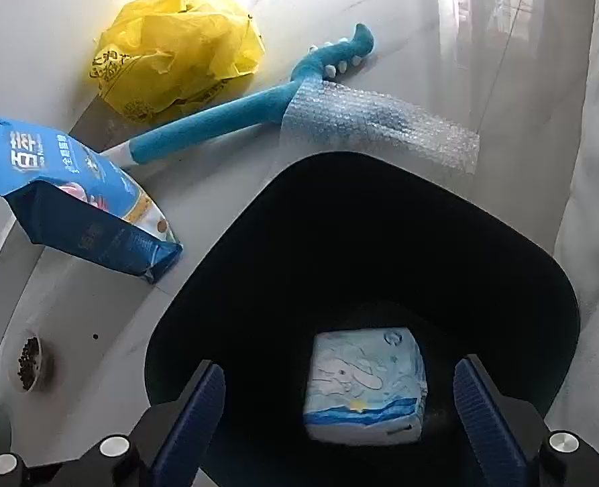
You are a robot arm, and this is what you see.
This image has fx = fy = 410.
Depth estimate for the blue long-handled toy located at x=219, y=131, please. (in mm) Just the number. 663
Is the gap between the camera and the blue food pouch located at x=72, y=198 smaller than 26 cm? No
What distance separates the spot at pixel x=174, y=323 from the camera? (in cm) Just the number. 25.9
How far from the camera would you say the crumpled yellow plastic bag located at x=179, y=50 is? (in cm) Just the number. 65.9
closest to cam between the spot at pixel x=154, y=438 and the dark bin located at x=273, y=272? spot at pixel x=154, y=438
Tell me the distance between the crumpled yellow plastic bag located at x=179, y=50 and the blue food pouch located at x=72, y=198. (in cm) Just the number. 36.8
